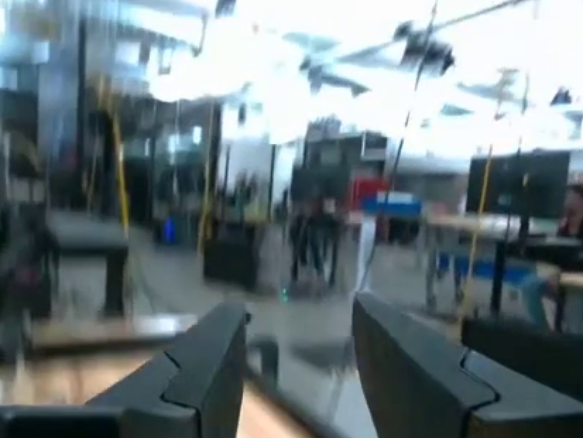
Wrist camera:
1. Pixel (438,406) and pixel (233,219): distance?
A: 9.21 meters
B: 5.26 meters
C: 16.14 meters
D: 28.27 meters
B
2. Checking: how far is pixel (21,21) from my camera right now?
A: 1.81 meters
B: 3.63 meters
B
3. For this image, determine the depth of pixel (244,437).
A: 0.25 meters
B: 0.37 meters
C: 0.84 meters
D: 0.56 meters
D
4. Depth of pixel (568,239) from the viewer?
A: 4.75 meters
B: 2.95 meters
B
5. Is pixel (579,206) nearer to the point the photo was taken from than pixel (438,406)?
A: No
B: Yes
A
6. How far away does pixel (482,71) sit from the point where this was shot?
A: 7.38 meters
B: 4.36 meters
B
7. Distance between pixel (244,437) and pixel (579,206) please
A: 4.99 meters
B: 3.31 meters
B
